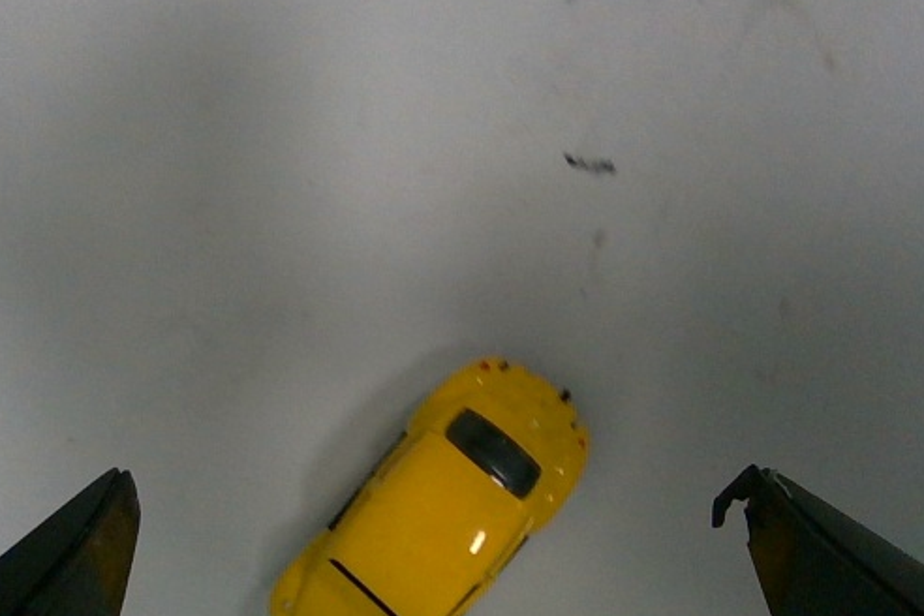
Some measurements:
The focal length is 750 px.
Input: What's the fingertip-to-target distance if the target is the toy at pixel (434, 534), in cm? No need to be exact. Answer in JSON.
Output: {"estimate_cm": 8}
